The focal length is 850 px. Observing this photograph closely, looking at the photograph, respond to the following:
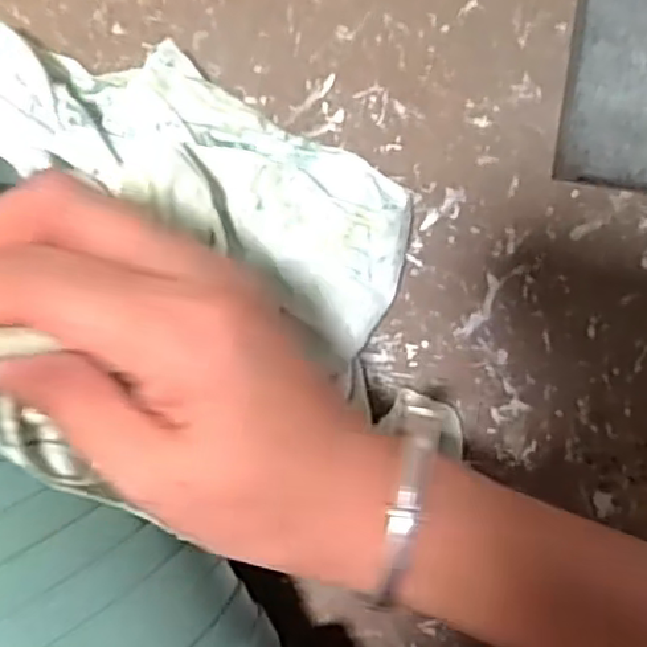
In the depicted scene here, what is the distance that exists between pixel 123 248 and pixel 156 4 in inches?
7.07

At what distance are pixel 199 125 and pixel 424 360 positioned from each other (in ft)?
0.427

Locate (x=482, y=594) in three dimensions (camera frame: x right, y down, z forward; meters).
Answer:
(0.047, 0.081, 0.247)

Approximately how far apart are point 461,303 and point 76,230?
0.183 metres

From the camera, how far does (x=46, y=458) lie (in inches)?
9.67

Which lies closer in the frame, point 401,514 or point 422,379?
point 401,514

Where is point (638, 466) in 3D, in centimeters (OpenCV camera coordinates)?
(13.5, 6.1, 35.1)

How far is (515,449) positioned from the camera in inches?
13.98

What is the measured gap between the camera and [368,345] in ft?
1.172

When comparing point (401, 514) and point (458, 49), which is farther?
point (458, 49)

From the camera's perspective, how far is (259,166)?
12.98 inches

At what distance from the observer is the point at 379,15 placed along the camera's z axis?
1.164 ft

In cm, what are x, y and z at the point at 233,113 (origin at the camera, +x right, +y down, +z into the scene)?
(-3.4, -8.3, 34.7)

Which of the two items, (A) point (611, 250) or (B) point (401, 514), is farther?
(A) point (611, 250)

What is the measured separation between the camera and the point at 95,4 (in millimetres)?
362

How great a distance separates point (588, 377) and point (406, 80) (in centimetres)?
14.6

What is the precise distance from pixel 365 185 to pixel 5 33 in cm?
14.2

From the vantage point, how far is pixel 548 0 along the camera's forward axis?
35.1 cm

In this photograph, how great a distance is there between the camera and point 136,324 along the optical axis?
0.201m

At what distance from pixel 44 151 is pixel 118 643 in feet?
0.574

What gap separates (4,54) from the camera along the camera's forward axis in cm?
32.9
